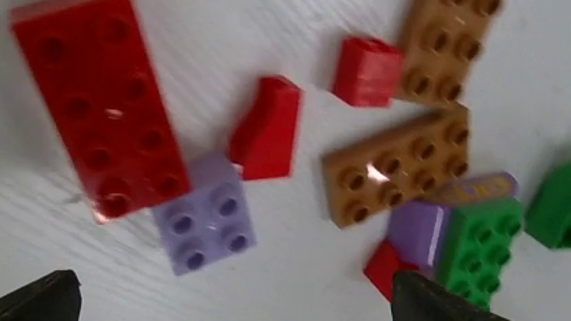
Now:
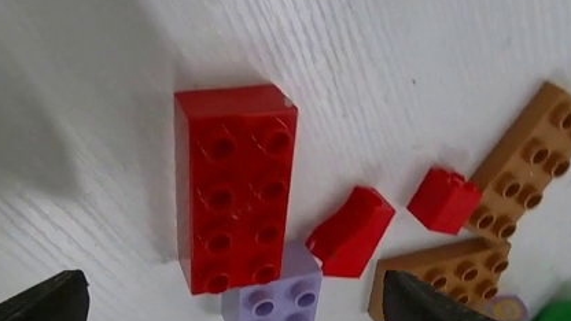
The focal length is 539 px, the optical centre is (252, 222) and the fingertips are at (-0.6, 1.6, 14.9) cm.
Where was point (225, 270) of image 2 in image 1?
[119, 190]
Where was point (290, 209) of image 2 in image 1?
[177, 111]
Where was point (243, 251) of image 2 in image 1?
[130, 164]
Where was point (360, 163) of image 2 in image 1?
[254, 50]
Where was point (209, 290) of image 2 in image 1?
[108, 215]
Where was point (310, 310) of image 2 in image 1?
[242, 220]
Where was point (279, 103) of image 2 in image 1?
out of view
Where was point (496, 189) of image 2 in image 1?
[422, 46]
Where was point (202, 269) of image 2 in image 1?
[94, 193]
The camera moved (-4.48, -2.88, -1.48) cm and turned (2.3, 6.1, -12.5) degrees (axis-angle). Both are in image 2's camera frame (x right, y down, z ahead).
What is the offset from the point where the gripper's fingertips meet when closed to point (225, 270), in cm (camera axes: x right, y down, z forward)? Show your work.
Same point in image 1: (119, 190)
Lens distortion: small
Without the rotation = (119, 190) rotated by (-2.3, -6.1, 12.5) degrees = (65, 176)
Shift in x = 65 - 225 = -160 px
Pixels from centre = 65 - 252 = -187 px
Depth = (focal length · move right - pixels from centre · move ahead) / shift = (539 · (-4.48) - (-187) · (-1.48)) / (-160) = (-2414.72 - 276.76) / (-160) = -2691.48 / (-160) = 16.8 cm
Right of the camera = (x - centre x) · depth / focal length = (225 - 252) · 16.8 / 539 = -0.8 cm
Down from the camera = (y - centre y) · depth / focal length = (270 - 222) · 16.8 / 539 = 1.5 cm
From the fingertips = (right, down, depth) - fingertips = (-0.8, 1.5, 16.8) - (-0.6, 1.6, 14.9) = (-0.2, -0.1, 1.9) cm
Between the fingers? maybe
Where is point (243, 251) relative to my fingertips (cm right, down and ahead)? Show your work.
Same point in image 1: (130, 164)
Lens distortion: small
Without the rotation = (130, 164) rotated by (-2.3, -6.1, 12.5) degrees = (83, 152)
Shift in x = 83 - 243 = -160 px
Pixels from centre = 83 - 252 = -169 px
Depth = (focal length · move right - pixels from centre · move ahead) / shift = (539 · (-4.48) - (-169) · (-1.48)) / (-160) = (-2414.72 - 250.12) / (-160) = -2664.84 / (-160) = 16.7 cm
Right of the camera = (x - centre x) · depth / focal length = (243 - 252) · 16.7 / 539 = -0.3 cm
Down from the camera = (y - centre y) · depth / focal length = (251 - 222) · 16.7 / 539 = 0.9 cm
From the fingertips = (right, down, depth) - fingertips = (-0.3, 0.9, 16.7) - (-0.6, 1.6, 14.9) = (0.3, -0.7, 1.8) cm
Between the fingers? no
